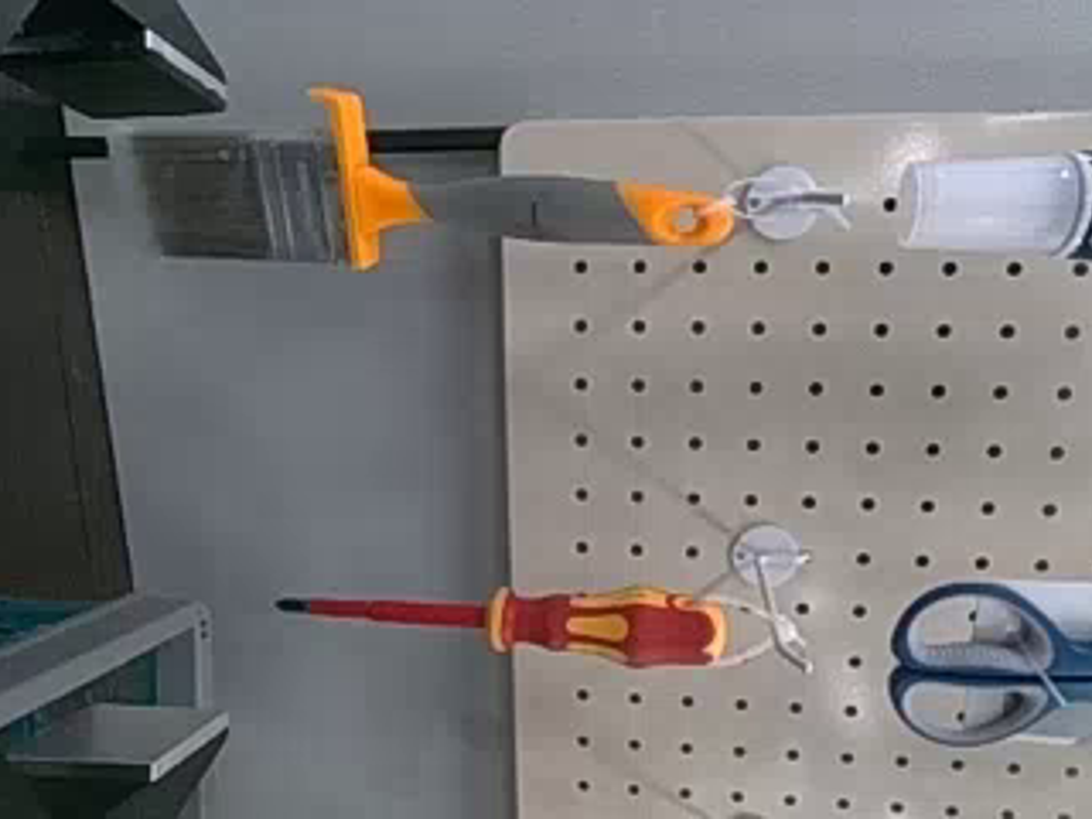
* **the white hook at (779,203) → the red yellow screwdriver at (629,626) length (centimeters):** 20
